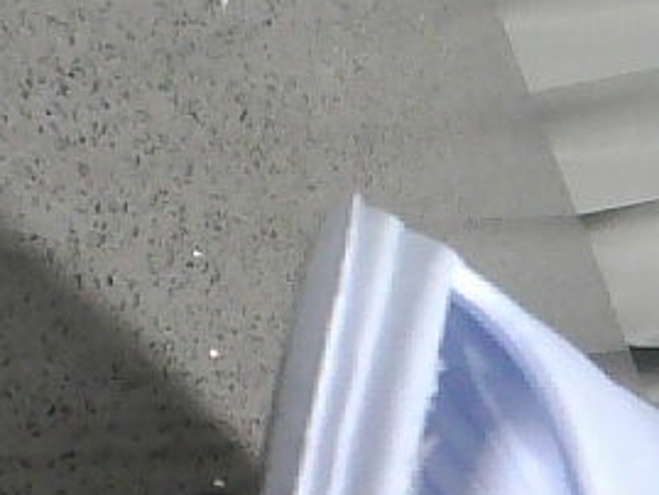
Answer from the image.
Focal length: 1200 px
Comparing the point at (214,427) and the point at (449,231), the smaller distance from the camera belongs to the point at (214,427).
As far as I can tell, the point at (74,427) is 26.4cm from the camera.
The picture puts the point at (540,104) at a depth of 72.9cm.
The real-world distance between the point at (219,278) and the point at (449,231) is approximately 22.4cm.
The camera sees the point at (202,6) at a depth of 33.9cm.
